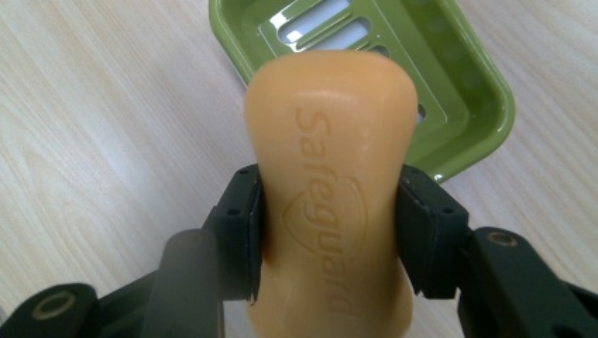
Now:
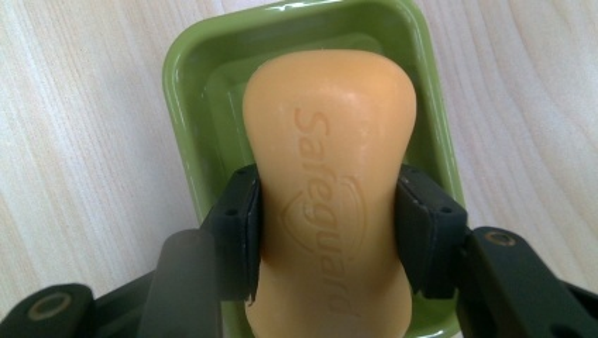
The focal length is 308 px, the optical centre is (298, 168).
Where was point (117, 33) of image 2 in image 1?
[162, 22]
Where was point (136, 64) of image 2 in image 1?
[182, 40]
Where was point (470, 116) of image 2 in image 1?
out of view
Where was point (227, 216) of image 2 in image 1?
on the gripper
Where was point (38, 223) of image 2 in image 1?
[145, 186]
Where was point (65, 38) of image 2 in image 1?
[126, 40]
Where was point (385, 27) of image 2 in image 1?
out of view
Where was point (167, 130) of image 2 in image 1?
[220, 82]
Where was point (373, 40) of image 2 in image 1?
out of view
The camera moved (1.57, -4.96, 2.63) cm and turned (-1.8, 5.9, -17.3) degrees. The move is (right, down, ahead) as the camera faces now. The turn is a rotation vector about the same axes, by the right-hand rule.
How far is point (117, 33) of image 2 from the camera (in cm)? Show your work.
In image 1: (162, 22)
Lens distortion: small
Without the rotation = (162, 22) rotated by (1.8, -5.9, 17.3) degrees = (175, -38)
Disparity in y = -38 - 33 = -71 px
Pixels from centre = -38 - 168 = -206 px
Depth = (focal length * move down - pixels from centre * move ahead) / disparity = (308 * (-4.96) - (-206) * 2.63) / (-71) = (-1527.68 - (-541.78)) / (-71) = -985.9 / (-71) = 13.9 cm
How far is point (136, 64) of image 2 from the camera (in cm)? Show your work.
In image 1: (182, 40)
Lens distortion: small
Without the rotation = (182, 40) rotated by (1.8, -5.9, 17.3) degrees = (191, -12)
Disparity in y = -12 - 64 = -76 px
Pixels from centre = -12 - 168 = -180 px
Depth = (focal length * move down - pixels from centre * move ahead) / disparity = (308 * (-4.96) - (-180) * 2.63) / (-76) = (-1527.68 - (-473.4)) / (-76) = -1054.28 / (-76) = 13.9 cm
